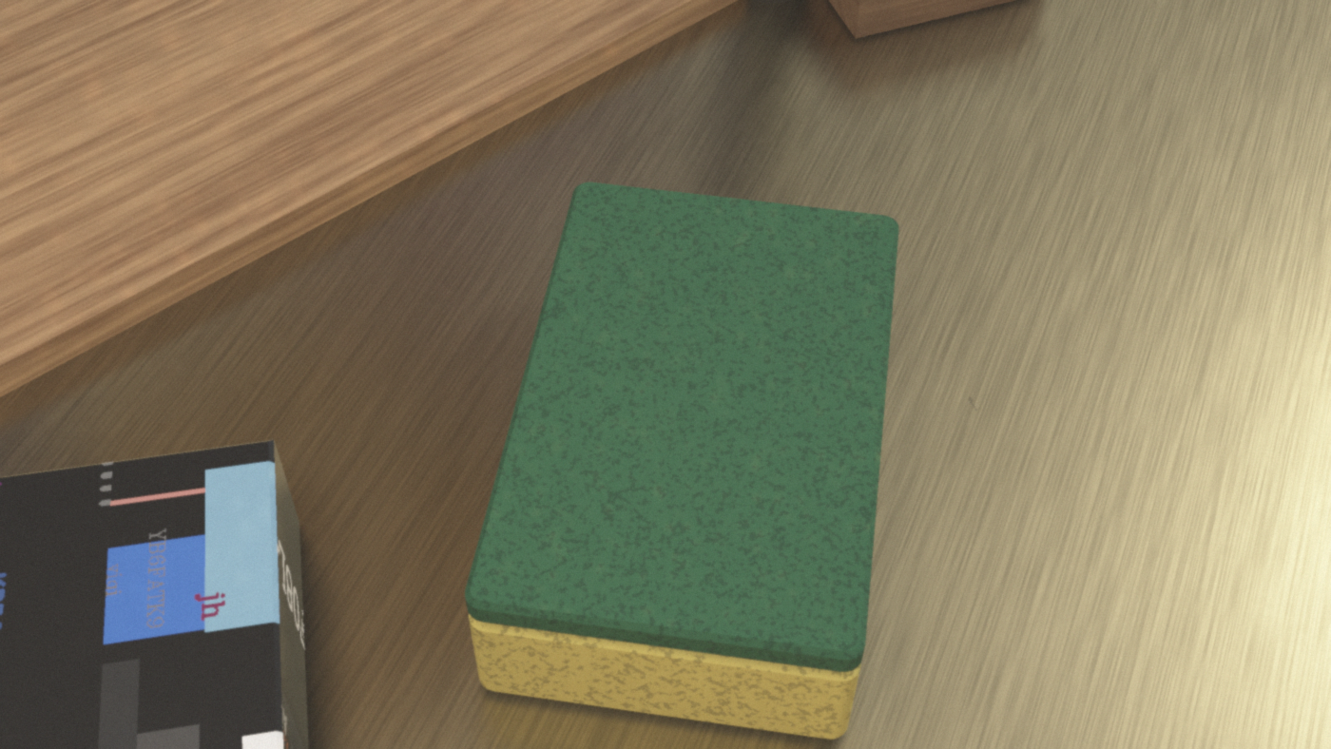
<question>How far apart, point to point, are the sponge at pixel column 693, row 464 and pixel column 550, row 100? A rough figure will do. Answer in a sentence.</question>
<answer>The segment joining the sponge at pixel column 693, row 464 and pixel column 550, row 100 has a length of 14 centimetres.</answer>
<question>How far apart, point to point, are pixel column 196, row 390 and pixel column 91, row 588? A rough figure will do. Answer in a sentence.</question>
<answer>The segment joining pixel column 196, row 390 and pixel column 91, row 588 has a length of 7 centimetres.</answer>
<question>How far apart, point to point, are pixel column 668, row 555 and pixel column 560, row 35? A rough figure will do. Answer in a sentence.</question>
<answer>The segment joining pixel column 668, row 555 and pixel column 560, row 35 has a length of 17 centimetres.</answer>
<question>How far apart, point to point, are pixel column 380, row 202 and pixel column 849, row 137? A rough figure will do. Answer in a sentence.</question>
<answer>The segment joining pixel column 380, row 202 and pixel column 849, row 137 has a length of 11 centimetres.</answer>
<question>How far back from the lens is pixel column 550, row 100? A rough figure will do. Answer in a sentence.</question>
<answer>Pixel column 550, row 100 appears at a camera distance of 38 centimetres.</answer>
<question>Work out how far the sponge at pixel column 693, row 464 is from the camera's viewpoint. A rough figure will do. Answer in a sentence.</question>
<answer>The depth of the sponge at pixel column 693, row 464 is 27 centimetres.</answer>
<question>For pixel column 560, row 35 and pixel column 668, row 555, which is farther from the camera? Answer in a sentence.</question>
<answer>Ranking pixel column 560, row 35 and pixel column 668, row 555 by depth, the farther comes out as pixel column 560, row 35.</answer>
